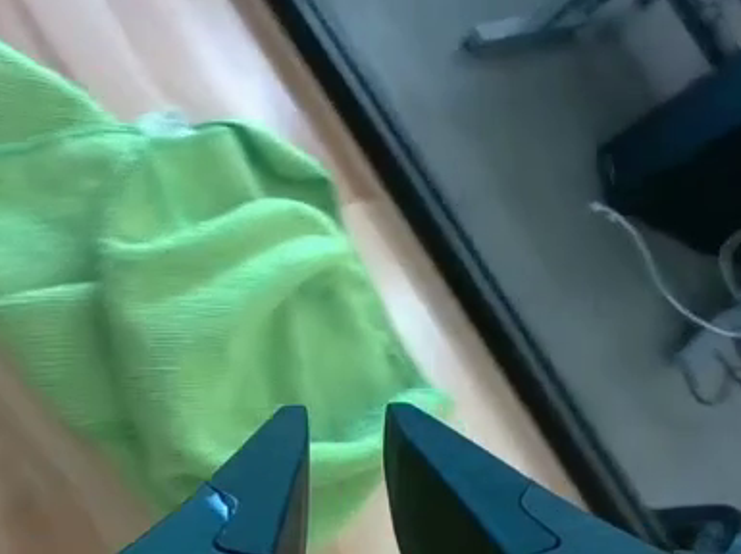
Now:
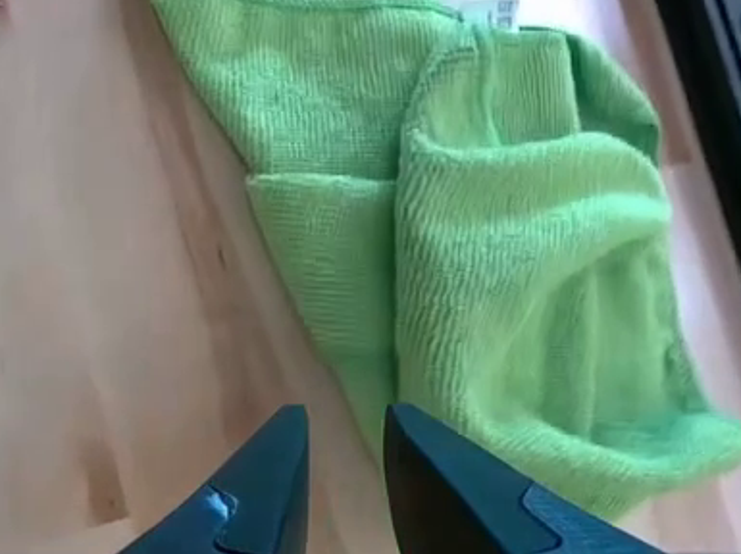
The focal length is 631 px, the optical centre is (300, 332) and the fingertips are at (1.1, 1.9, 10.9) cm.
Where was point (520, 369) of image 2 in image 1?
[248, 400]
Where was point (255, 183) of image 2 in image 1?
out of view
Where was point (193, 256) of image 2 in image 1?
out of view
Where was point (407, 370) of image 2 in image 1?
[142, 430]
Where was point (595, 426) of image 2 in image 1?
[329, 425]
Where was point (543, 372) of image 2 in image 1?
[271, 396]
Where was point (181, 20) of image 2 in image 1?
out of view
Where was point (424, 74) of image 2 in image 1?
[109, 187]
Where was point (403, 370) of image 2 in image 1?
[139, 431]
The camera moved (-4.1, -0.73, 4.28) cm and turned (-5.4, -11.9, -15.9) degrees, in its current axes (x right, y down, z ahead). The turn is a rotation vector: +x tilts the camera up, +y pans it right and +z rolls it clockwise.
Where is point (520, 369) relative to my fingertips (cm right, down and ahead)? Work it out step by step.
Match in image 1: (248, 400)
Lens distortion: small
Corrected for the turn = (248, 400) rotated by (5.4, 11.9, 15.9) degrees = (369, 342)
Disparity in x = 369 - 520 = -151 px
Pixels from centre = 369 - 300 = 69 px
Depth = (focal length * move right - pixels from centre * move ahead) / disparity = (631 * (-4.1) - 69 * 4.28) / (-151) = (-2587.1 - 295.32) / (-151) = -2882.42 / (-151) = 19.1 cm
Right of the camera = (x - centre x) * depth / focal length = (520 - 300) * 19.1 / 631 = 6.7 cm
Down from the camera = (y - centre y) * depth / focal length = (369 - 332) * 19.1 / 631 = 1.1 cm
From the fingertips = (right, down, depth) - fingertips = (6.7, 1.1, 19.1) - (1.1, 1.9, 10.9) = (5.6, -0.8, 8.2) cm
If I closed now, would that point be between the fingertips? no
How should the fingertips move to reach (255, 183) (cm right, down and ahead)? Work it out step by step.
Match in image 1: out of view, so can't triangulate
Depth by eye: about 18.4 cm
Right of the camera = (x - centre x) * depth / focal length = (255 - 300) * 18.4 / 631 = -1.3 cm
Down from the camera = (y - centre y) * depth / focal length = (183 - 332) * 18.4 / 631 = -4.3 cm
From the fingertips = (right, down, depth) - fingertips = (-1.3, -4.3, 18.4) - (1.1, 1.9, 10.9) = (-2.4, -6.2, 7.5) cm
If I closed now, would that point be between the fingertips? no
